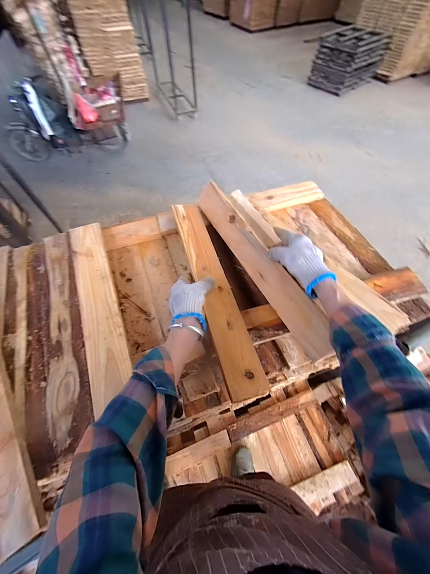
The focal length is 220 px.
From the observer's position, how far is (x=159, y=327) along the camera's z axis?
48.4 centimetres

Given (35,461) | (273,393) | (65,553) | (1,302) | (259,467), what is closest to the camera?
(65,553)

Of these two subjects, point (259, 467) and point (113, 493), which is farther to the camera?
point (259, 467)

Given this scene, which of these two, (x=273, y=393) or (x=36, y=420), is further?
(x=273, y=393)

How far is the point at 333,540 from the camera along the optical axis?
223 millimetres

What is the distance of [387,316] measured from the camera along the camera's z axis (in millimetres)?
454

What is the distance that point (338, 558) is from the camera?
0.646 ft

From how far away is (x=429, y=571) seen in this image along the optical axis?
0.155 m

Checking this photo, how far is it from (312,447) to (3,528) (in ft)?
3.898

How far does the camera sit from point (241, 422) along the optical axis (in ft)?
3.690

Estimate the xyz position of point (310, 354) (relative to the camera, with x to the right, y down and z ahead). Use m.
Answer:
(0.179, 0.126, 0.418)

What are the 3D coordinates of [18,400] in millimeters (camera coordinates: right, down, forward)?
(-323, 186, 369)

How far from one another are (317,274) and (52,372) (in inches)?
19.41

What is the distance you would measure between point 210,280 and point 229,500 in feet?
1.207

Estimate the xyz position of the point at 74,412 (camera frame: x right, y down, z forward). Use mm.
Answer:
(-229, 204, 366)

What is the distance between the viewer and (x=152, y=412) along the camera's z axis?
0.287 meters

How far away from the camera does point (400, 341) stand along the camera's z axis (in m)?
0.724

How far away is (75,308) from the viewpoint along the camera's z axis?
45.9cm

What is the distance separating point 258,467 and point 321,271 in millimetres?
1094

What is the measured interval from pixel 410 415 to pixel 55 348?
0.534 meters

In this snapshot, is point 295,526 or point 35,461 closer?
point 295,526

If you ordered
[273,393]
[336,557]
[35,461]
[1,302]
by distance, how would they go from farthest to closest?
[273,393]
[1,302]
[35,461]
[336,557]

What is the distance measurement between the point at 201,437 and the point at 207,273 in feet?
3.229
